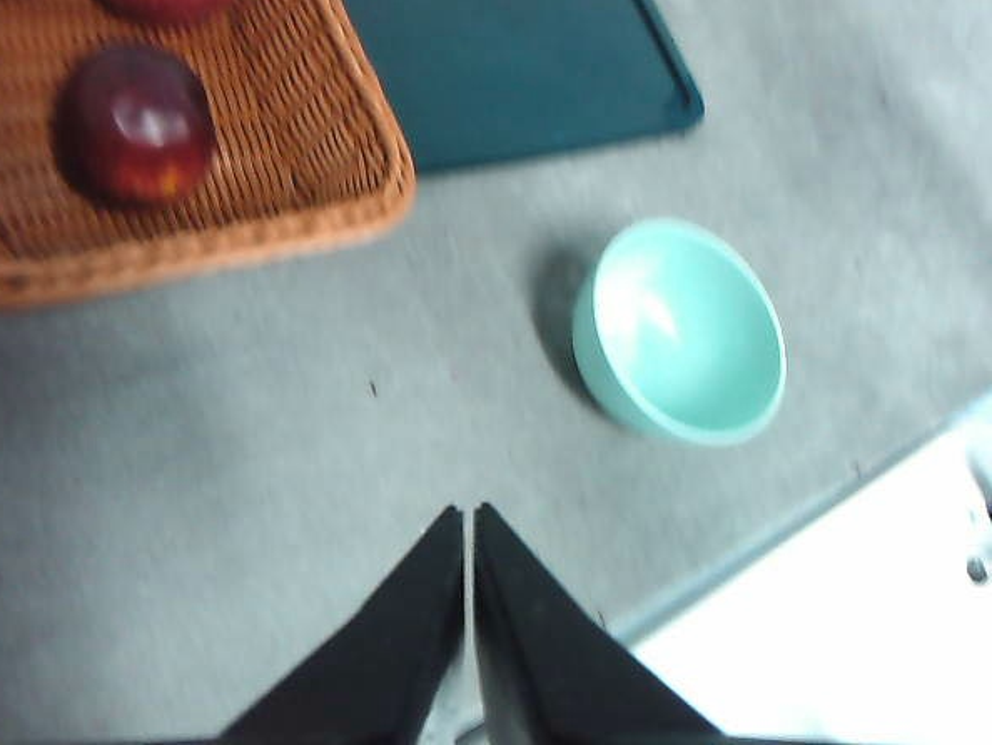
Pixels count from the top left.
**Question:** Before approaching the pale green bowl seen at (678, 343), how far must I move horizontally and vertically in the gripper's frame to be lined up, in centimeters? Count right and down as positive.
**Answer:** 12.5, 8.8

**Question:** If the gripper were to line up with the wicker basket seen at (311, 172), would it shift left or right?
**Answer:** left

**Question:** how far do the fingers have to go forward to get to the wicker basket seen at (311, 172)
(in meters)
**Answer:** 0.263

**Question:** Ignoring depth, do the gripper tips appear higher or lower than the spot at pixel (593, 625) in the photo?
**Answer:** higher

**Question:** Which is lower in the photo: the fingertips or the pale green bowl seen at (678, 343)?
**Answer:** the fingertips

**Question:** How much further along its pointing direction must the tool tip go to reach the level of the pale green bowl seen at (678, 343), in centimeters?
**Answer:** 32.3

